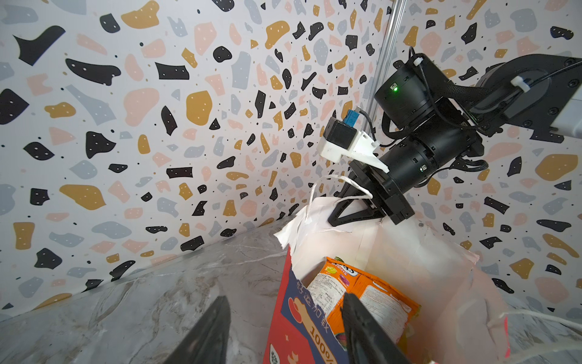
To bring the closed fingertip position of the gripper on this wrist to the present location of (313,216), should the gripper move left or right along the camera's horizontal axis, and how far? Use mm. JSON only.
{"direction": "right", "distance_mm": 40}

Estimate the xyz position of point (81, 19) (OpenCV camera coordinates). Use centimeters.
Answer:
(-28.8, -22.6, 28.7)

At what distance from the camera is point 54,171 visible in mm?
329

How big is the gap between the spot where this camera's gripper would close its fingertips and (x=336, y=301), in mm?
204

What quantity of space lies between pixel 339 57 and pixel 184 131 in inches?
19.04

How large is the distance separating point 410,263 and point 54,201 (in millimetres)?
576

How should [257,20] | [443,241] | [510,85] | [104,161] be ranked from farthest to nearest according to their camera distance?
1. [257,20]
2. [104,161]
3. [443,241]
4. [510,85]

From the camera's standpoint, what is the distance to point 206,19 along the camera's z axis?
14.73 inches

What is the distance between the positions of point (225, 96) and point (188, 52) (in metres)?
0.098

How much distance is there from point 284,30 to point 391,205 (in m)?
0.446

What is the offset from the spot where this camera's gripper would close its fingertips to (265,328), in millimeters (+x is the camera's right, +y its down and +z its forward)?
(-41, 192, 294)

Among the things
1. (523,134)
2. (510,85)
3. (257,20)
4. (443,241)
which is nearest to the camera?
(510,85)

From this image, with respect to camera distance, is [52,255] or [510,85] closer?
[510,85]

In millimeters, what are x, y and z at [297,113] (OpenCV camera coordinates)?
(29, -212, 591)

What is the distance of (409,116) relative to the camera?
0.257 meters

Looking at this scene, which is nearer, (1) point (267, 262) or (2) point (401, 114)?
(2) point (401, 114)

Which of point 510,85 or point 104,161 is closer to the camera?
point 510,85

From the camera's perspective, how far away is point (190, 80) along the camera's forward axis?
39.6 centimetres

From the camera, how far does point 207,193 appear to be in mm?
515

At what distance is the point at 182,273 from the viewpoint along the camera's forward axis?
46.9 cm

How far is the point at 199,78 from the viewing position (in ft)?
1.329

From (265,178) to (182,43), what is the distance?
350mm

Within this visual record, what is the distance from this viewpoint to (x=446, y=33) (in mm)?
596

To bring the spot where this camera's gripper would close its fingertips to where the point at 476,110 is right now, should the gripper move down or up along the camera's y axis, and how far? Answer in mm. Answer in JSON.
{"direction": "up", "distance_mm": 133}

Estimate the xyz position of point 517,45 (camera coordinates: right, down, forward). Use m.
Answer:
(0.575, -0.342, 0.510)

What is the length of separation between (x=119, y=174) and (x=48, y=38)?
0.197 meters

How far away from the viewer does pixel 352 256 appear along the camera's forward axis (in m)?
0.340
